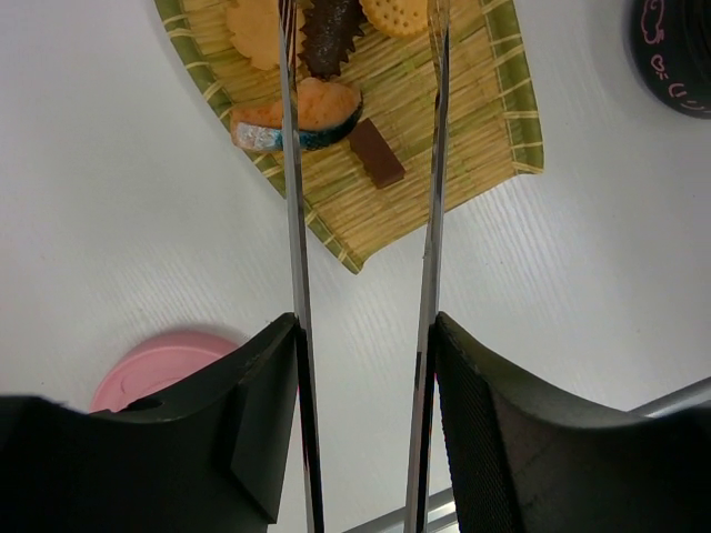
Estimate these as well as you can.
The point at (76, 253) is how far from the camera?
27.0 cm
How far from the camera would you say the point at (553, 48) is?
26.0 cm
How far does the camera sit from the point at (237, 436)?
7.8 cm
